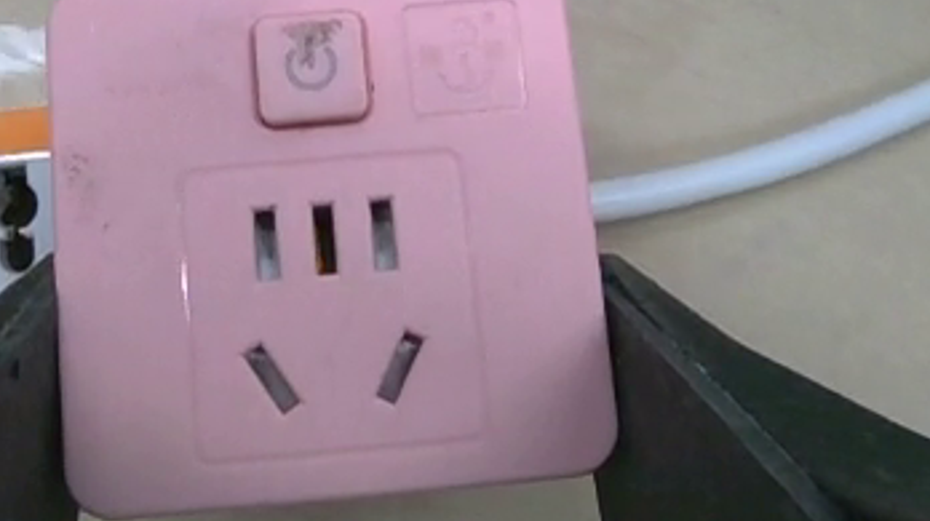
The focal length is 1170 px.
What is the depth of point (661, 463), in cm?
11.4
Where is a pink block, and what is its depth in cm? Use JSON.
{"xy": [332, 292], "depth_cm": 12.3}
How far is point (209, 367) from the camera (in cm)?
12.2
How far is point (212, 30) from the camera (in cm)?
12.8
